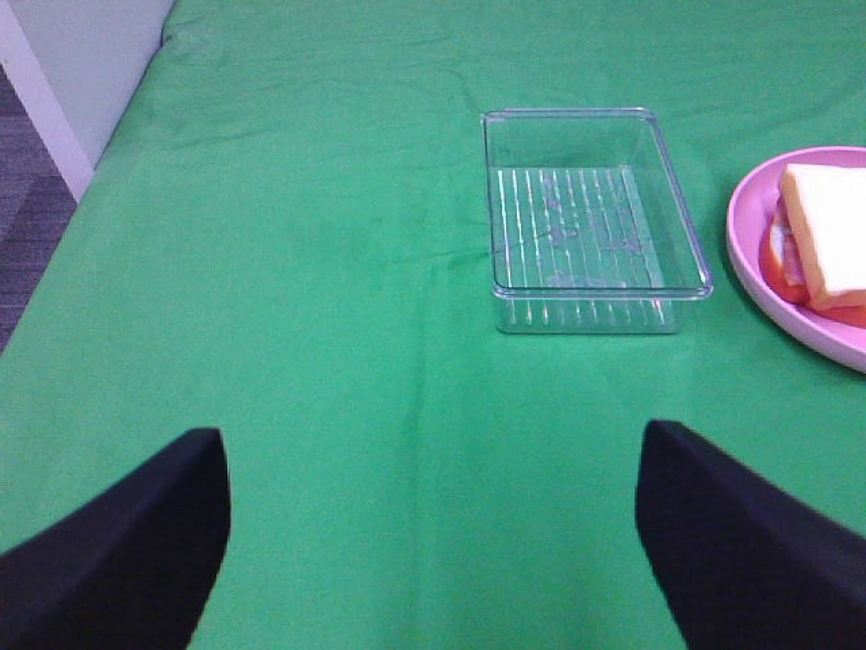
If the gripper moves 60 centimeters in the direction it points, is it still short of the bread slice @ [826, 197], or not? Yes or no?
No
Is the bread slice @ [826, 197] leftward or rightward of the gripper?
right
